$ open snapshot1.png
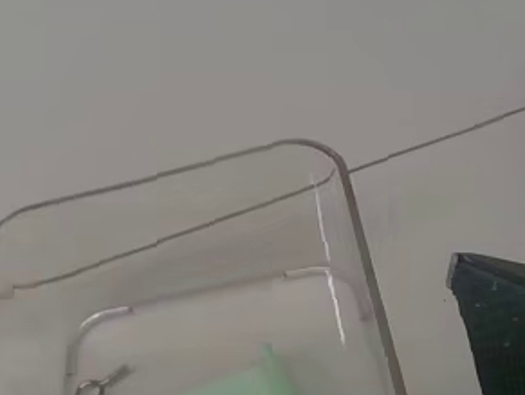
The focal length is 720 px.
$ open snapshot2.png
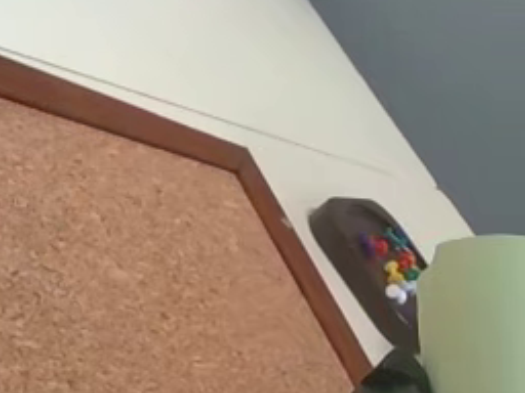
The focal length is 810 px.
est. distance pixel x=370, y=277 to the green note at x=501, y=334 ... 31.5 centimeters
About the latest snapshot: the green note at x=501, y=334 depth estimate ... 7.2 centimeters
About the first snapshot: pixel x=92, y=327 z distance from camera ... 22.0 centimeters
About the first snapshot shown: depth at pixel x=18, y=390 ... 20.8 centimeters
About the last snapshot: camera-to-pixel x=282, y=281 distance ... 30.6 centimeters
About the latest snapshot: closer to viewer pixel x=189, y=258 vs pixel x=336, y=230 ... pixel x=189, y=258
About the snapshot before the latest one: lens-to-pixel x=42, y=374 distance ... 21.1 centimeters
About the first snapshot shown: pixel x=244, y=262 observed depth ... 23.2 centimeters
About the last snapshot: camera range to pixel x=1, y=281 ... 19.6 centimeters
